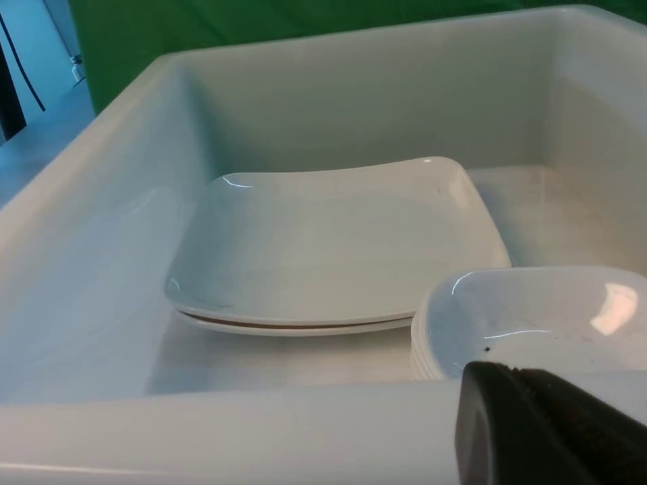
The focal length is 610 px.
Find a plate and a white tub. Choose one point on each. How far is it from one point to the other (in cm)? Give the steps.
Plate: at (319, 248), depth ~ 48.5 cm
White tub: at (7, 372), depth ~ 25.3 cm
Difference in the image plane ~ 15.1 cm
Depth difference = 48.5 - 25.3 = 23.2 cm
Straight-line distance = sqrt(difference in the image plane**2 + depth difference**2) = sqrt(15.1**2 + 23.2**2) = 27.7 cm
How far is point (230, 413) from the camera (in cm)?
15.0
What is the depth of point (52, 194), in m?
0.316
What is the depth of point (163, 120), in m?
0.488
